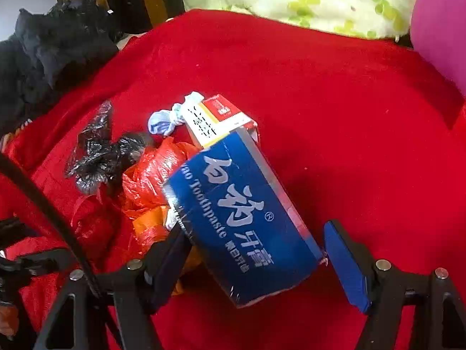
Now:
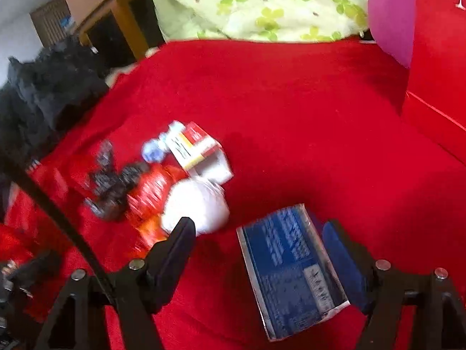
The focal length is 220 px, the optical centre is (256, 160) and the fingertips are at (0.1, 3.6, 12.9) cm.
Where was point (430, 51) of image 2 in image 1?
out of view
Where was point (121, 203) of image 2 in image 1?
[113, 180]
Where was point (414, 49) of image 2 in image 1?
out of view
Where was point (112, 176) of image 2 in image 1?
[106, 145]
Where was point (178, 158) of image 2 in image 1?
[196, 134]
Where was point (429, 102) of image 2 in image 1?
out of view
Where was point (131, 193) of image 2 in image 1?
[128, 172]
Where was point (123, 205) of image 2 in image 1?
[116, 184]
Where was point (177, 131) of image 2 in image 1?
[196, 102]
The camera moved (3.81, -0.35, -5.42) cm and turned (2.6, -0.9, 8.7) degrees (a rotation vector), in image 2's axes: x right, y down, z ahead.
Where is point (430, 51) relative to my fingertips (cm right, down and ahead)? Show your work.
Same point in image 1: out of view, so can't triangulate
Depth by eye ≈ 15.0 cm
Right of the camera ≈ 17.8 cm
Down from the camera ≈ -11.2 cm
From the fingertips = (right, down, depth) - fingertips = (17.8, -11.2, 15.0) - (0.1, 3.6, 12.9) = (17.7, -14.8, 2.1) cm
Between the fingers? no
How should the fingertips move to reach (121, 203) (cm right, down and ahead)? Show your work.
Same point in image 1: (113, 180)
Lens distortion: too large to triangulate
Depth by eye ≈ 26.8 cm
Right of the camera ≈ -19.4 cm
Down from the camera ≈ 6.1 cm
From the fingertips = (right, down, depth) - fingertips = (-19.4, 6.1, 26.8) - (0.1, 3.6, 12.9) = (-19.5, 2.5, 13.9) cm
Between the fingers? no
